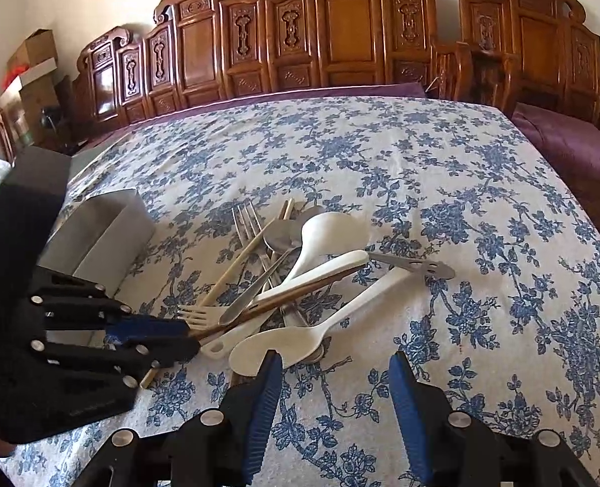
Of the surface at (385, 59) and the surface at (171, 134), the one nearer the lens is the surface at (171, 134).
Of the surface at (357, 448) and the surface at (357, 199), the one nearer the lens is the surface at (357, 448).
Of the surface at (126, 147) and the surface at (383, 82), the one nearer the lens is the surface at (126, 147).
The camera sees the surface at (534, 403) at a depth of 13.2 cm.
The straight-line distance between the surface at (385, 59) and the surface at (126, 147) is 100.1 cm.
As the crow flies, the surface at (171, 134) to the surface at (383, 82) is 88.4 cm.
